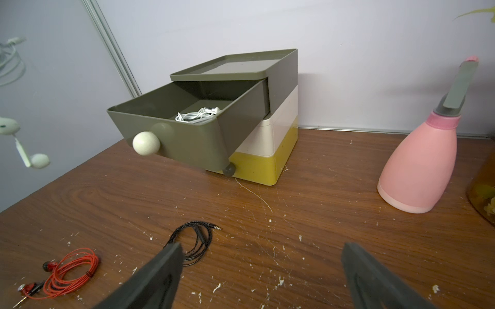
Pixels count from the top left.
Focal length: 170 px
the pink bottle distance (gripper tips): 0.288 metres
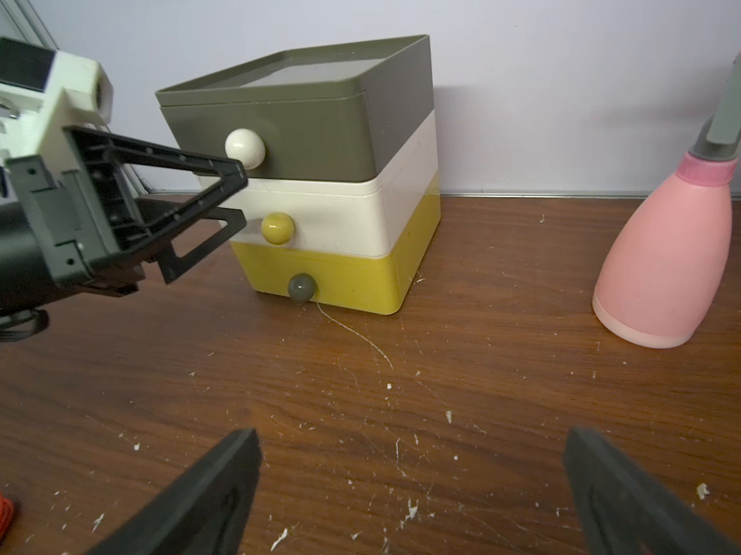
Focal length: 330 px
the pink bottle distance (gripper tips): 0.262 metres
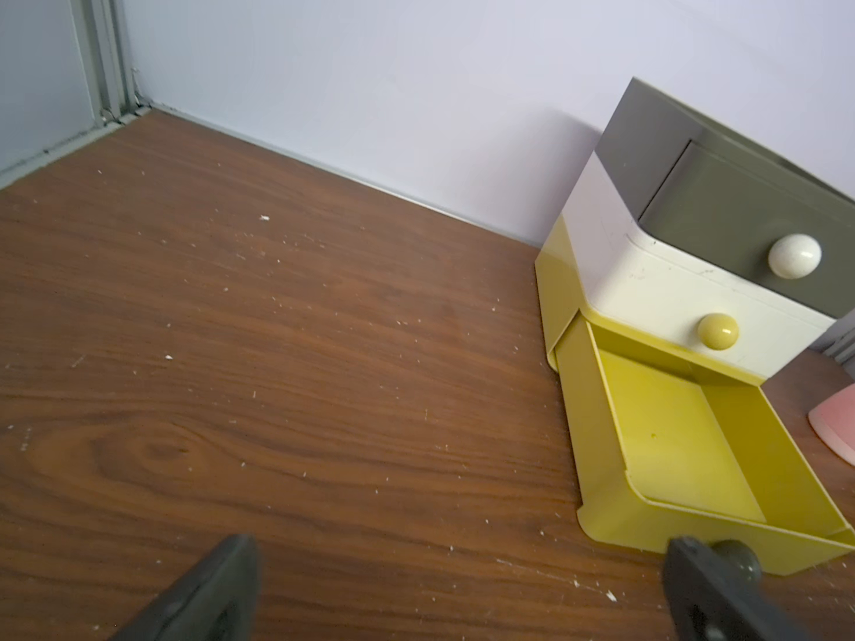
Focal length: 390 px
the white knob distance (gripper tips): 0.300 metres
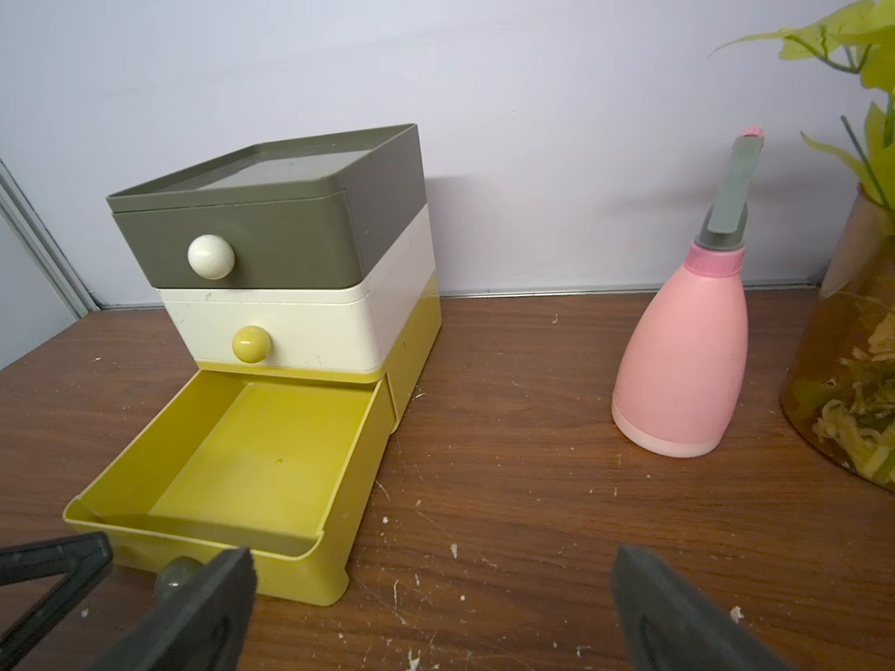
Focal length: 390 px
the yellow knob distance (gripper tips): 0.266 metres
